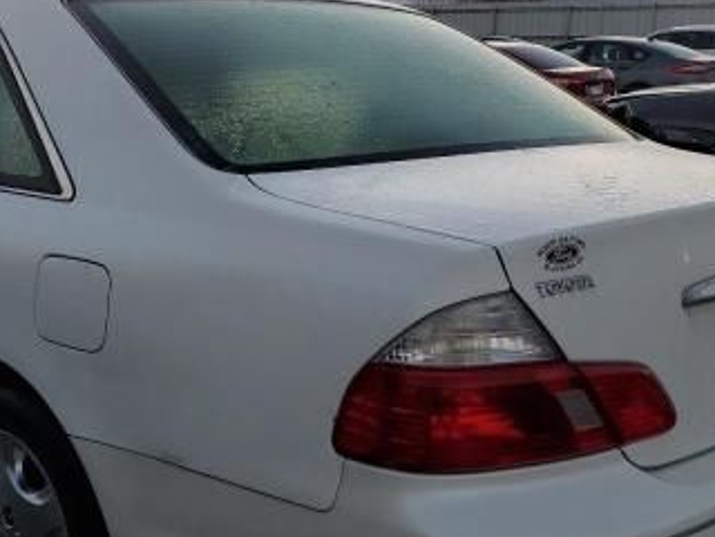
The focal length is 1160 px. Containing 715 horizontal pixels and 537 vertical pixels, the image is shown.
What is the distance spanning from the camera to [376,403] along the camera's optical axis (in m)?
1.82

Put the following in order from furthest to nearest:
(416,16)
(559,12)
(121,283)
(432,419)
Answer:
1. (559,12)
2. (416,16)
3. (121,283)
4. (432,419)

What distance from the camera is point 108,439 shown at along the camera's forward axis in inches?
85.5

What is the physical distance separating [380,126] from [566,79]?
13216 mm

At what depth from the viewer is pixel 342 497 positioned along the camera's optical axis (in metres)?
1.85

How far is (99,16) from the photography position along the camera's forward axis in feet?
8.63

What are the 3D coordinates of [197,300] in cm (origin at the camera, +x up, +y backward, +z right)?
(-6, -203, -28)

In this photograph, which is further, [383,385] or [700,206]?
[700,206]

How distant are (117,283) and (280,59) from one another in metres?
0.83

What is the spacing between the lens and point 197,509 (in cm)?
206

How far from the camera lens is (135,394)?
6.92ft

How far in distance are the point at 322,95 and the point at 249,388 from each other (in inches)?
36.1

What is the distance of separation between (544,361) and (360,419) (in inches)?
11.8

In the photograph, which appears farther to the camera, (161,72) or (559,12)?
(559,12)

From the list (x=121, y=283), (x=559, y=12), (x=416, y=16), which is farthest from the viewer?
(x=559, y=12)

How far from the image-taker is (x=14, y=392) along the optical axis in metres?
2.42

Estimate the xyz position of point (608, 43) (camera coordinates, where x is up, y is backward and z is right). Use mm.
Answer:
(3717, -20013, 4131)

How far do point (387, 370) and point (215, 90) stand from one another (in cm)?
93

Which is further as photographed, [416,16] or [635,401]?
[416,16]

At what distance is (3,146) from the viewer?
257 cm

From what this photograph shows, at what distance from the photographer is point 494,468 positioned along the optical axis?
1.83 m

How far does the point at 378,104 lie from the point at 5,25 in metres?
0.89

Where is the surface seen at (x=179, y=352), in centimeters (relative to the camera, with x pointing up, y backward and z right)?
(-15, -204, -32)
